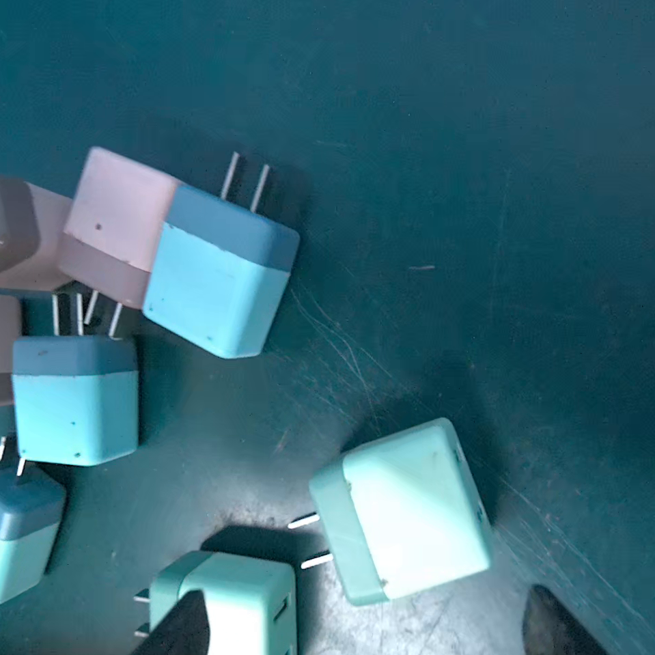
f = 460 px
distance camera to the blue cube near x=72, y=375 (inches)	6.6
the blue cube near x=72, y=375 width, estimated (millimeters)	45
